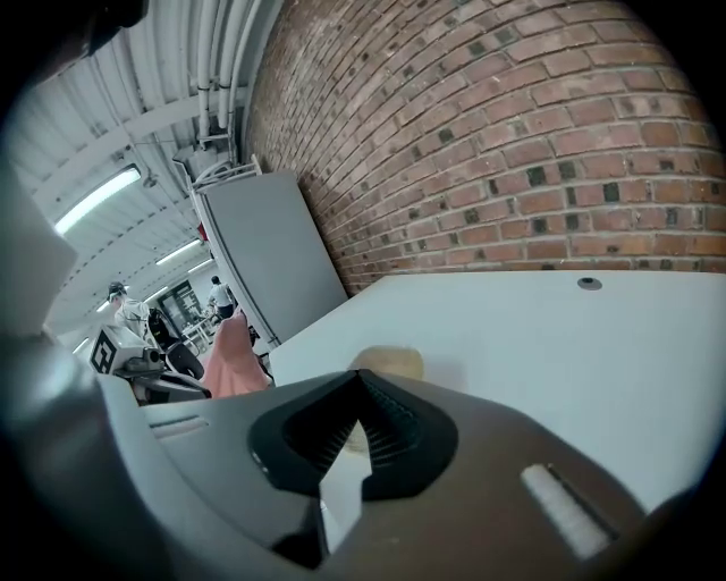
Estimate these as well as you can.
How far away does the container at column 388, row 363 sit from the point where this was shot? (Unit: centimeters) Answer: 27.3 cm
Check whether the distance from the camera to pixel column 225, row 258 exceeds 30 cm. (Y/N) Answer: Y
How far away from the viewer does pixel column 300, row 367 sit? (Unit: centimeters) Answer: 42.0 cm
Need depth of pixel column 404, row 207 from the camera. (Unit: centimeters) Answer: 56.9 cm
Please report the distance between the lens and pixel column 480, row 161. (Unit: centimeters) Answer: 32.7 cm
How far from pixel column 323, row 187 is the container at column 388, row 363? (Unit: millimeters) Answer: 910 mm
